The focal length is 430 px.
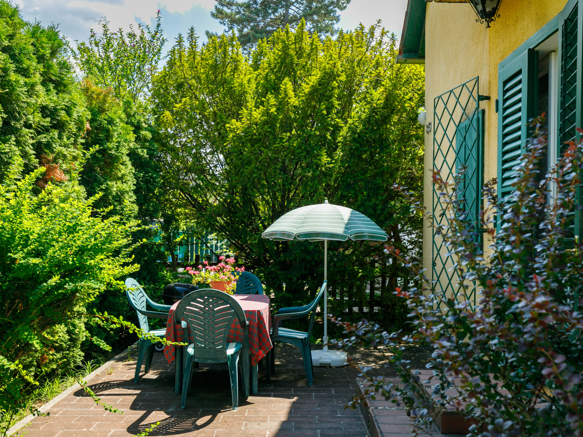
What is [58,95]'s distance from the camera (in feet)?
17.4

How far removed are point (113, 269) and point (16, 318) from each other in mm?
734

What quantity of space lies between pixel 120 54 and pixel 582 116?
12.4 metres

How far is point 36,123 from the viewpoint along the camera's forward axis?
4.87 meters

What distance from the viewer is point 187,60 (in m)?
7.91

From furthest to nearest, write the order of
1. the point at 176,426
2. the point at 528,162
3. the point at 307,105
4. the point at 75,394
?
the point at 307,105 > the point at 75,394 > the point at 176,426 > the point at 528,162

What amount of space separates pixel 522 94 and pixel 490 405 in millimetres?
2433

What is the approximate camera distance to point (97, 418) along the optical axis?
378cm

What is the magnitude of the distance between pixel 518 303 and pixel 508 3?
3395 mm

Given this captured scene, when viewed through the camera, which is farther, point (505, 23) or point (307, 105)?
point (307, 105)

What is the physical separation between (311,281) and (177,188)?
119 inches

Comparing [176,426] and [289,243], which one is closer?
[176,426]

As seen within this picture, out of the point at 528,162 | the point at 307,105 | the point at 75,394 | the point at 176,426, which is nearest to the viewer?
the point at 528,162

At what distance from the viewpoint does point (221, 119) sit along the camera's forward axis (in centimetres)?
750

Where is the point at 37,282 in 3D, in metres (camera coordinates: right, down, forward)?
(-1.80, 0.45, 3.08)

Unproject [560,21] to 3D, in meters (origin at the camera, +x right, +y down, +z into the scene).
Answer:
(1.66, -1.22, 2.68)

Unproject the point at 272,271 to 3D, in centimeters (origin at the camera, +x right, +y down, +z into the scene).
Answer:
(-32, 89, 732)

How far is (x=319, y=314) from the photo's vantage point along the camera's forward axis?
7.84m

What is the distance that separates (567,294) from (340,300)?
5582mm

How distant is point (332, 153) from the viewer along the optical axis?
23.2 feet

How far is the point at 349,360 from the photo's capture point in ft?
6.42

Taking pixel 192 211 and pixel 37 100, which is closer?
pixel 37 100

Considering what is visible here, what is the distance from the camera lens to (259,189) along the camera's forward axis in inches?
285
